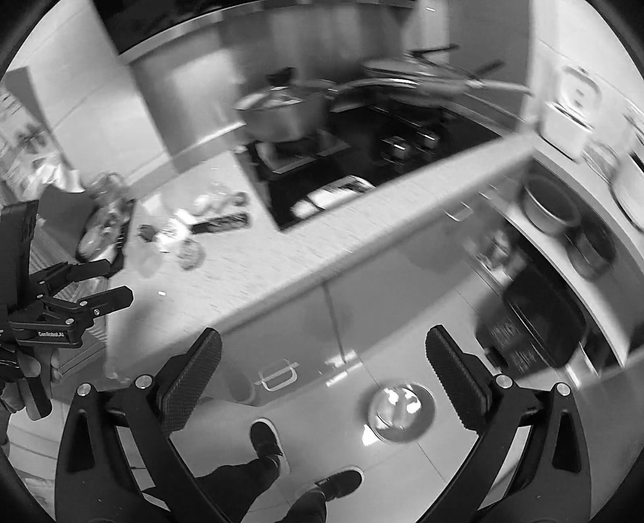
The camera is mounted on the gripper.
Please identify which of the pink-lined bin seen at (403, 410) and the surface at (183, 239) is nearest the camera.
the surface at (183, 239)

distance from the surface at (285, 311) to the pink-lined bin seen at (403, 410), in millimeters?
roughly 677 millimeters

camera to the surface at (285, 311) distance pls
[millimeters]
roughly 413 millimeters

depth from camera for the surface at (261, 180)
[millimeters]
roughly 508 millimeters

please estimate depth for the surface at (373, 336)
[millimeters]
roughly 884 millimeters

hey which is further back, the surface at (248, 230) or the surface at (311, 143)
the surface at (311, 143)

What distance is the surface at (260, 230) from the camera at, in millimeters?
roughly 422 millimeters

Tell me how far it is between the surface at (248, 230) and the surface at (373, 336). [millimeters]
roughly 654 millimeters

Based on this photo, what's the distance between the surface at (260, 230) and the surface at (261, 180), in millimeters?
roughly 151 millimeters

